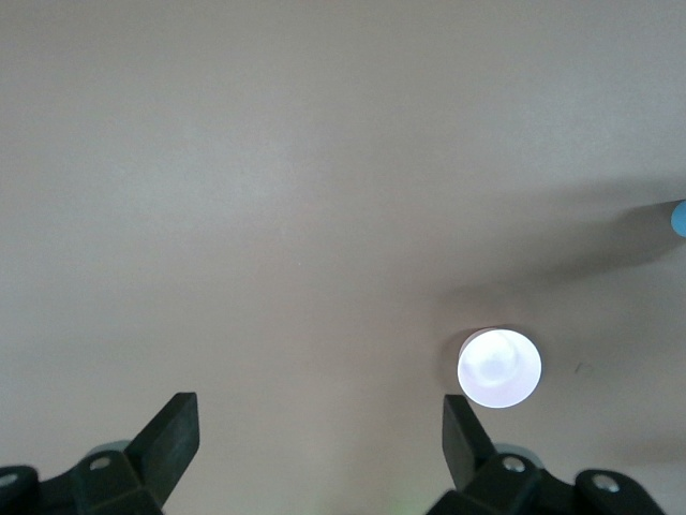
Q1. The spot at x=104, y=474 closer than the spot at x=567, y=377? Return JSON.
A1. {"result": true}

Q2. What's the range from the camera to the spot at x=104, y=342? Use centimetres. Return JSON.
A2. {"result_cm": 65.7}

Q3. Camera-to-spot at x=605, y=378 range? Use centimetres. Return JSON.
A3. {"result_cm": 62.8}

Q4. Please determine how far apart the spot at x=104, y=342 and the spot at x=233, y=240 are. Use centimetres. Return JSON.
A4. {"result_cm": 27.1}

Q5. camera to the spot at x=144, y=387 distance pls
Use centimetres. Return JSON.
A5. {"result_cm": 66.6}

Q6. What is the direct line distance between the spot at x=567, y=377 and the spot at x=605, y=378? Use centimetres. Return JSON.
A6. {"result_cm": 5.6}

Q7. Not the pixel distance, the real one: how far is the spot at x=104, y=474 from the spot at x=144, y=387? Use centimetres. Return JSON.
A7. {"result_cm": 64.0}

